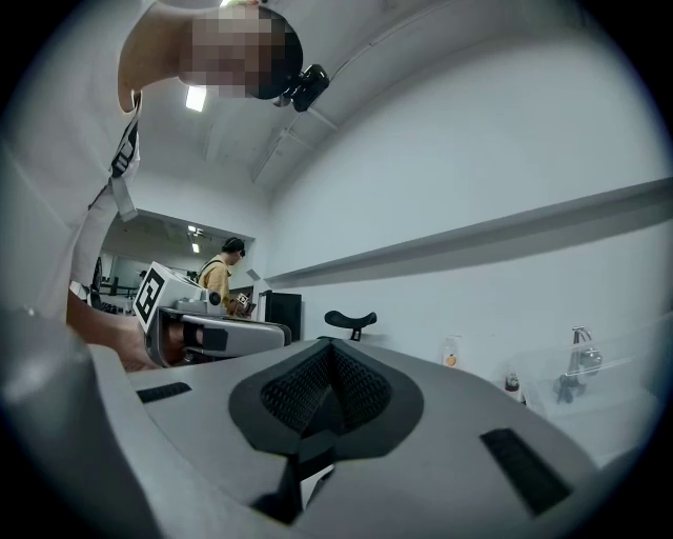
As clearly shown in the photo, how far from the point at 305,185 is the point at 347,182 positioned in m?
0.796

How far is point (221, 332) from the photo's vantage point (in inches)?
4.41

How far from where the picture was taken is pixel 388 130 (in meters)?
1.018

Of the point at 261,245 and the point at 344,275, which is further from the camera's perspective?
the point at 261,245

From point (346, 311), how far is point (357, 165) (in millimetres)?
1217

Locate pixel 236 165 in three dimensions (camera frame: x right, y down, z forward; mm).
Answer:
(-1756, -1779, 2328)

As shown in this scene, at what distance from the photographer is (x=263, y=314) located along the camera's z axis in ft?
3.554

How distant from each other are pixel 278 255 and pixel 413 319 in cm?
178.1

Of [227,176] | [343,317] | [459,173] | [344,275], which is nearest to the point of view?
[459,173]

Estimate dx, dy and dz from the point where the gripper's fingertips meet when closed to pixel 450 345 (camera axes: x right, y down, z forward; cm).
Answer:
(58.2, 34.6, 52.2)

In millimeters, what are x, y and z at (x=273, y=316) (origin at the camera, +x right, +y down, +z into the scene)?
(-572, 495, 1430)

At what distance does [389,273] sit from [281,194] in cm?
227.3

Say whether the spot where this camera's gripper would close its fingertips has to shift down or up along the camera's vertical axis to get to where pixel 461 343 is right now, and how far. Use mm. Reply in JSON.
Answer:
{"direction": "down", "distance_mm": 349}

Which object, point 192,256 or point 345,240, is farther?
point 192,256

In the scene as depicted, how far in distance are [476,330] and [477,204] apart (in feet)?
1.959

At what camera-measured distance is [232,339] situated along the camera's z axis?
114 millimetres

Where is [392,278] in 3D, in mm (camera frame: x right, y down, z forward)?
(387, 90, 1003)

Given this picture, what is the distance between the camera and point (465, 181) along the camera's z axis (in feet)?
1.968

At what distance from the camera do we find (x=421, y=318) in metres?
0.820

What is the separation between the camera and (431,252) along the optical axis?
2.756 ft

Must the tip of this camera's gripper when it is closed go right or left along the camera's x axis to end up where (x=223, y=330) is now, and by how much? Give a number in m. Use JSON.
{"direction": "left", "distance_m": 0.086}

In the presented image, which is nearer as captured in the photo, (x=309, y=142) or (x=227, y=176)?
(x=309, y=142)

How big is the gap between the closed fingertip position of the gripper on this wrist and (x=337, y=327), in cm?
127.2

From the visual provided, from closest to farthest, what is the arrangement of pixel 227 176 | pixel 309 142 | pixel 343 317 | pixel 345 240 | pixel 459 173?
pixel 459 173 → pixel 343 317 → pixel 345 240 → pixel 309 142 → pixel 227 176

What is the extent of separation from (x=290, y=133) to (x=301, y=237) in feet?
4.448

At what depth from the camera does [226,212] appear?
2197 millimetres

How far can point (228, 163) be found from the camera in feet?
7.337
